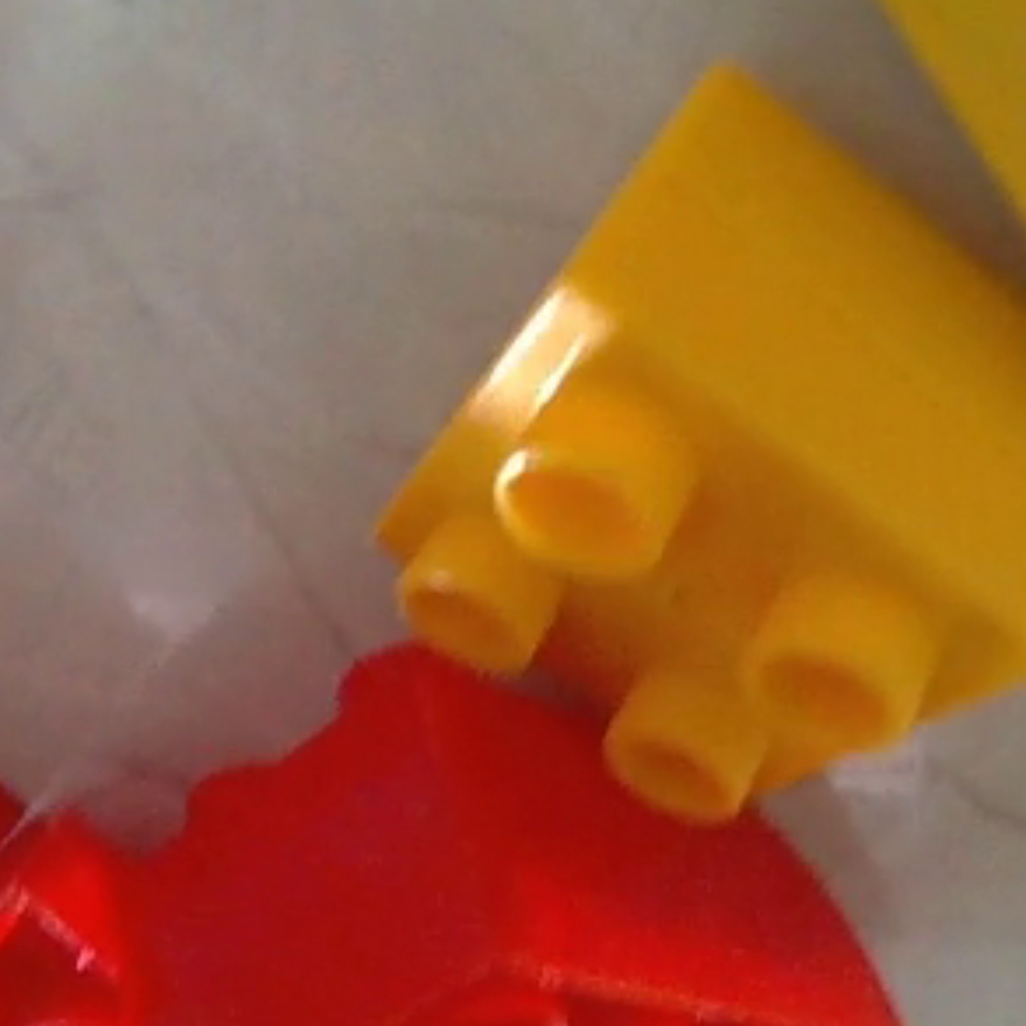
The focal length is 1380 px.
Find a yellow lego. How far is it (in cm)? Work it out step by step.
Position in the image: (782, 484)
Edge pixels: (533, 320), (1022, 678)
Size in the image = sqrt((1022 - 533)^2 + (678 - 320)^2) = 606 px
Actual size: about 3.1 cm
Distance = focal length * actual size / size in the image = 1380 * 3.1 / 606 = 7.1 cm
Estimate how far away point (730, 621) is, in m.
0.078
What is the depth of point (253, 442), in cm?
9.9
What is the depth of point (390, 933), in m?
0.077
